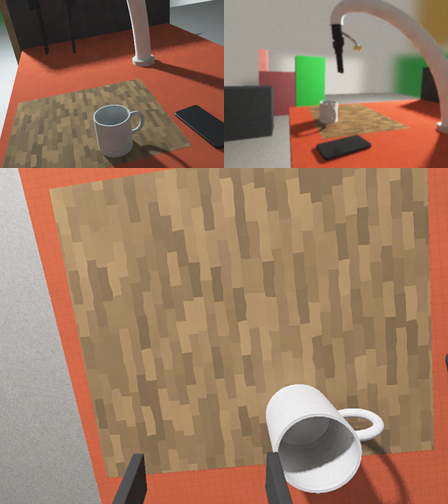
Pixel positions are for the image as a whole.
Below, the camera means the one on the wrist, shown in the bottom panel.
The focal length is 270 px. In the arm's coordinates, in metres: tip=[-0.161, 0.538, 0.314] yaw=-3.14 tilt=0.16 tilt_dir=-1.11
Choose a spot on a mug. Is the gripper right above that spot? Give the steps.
Mug: pixel (316, 439)
Where the gripper would land: (226, 359)
Offset right in the image ≈ 0.112 m
Offset up in the image ≈ -0.099 m
Image right, in the arm's axes = (cos(yaw), sin(yaw)) = (cos(-3.14), sin(-3.14)) = (-1.000, -0.002)
Image up, in the arm's axes = (-sin(yaw), cos(yaw)) = (0.002, -1.000)
Move = offset right · image right + offset up · image up = 0.112 · (-1.000, -0.002) + (-0.099) · (0.002, -1.000) = (-0.112, 0.099) m
New position = tip + move = (-0.161, 0.538) + (-0.112, 0.099) = (-0.273, 0.637) m
Length of the move = √((-0.112)² + 0.099²) = 0.149 m
Lined up (within 0.02 m)? 0.149 ≥ 0.02, so no
